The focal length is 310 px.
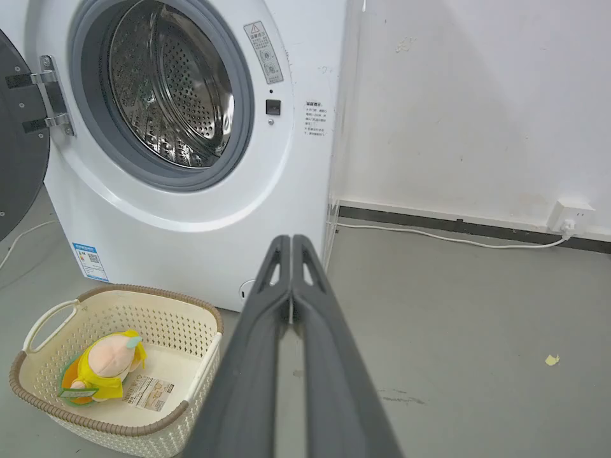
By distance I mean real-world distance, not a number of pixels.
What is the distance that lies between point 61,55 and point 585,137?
1222mm

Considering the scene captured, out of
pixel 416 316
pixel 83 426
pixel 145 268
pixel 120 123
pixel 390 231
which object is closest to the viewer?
pixel 83 426

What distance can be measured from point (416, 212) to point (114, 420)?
3.179 ft

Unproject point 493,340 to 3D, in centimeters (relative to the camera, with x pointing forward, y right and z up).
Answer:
(72.3, 42.0, -24.9)

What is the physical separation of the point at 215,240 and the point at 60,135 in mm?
361

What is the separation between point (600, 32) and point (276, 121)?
836mm

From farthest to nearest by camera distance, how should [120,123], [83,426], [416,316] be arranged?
[416,316] → [120,123] → [83,426]

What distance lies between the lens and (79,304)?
21.52 inches

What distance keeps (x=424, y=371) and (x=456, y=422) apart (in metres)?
0.103

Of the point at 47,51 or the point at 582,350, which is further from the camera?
the point at 582,350

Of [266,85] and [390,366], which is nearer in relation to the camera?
[266,85]

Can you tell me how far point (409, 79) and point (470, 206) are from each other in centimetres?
44.2

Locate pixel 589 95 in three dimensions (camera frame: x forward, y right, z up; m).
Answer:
(0.803, 0.718, 0.339)

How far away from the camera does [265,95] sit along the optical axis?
1.500 feet

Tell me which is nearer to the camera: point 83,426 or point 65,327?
point 83,426

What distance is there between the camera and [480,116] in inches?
34.66

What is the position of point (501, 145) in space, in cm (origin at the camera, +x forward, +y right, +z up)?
(91.0, 55.4, 23.7)

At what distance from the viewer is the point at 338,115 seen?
17.85 inches

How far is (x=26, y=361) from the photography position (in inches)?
17.69

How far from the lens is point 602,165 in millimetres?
885

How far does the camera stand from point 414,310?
2.590 feet

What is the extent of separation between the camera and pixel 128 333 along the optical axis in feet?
1.802

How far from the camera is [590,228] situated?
0.981m
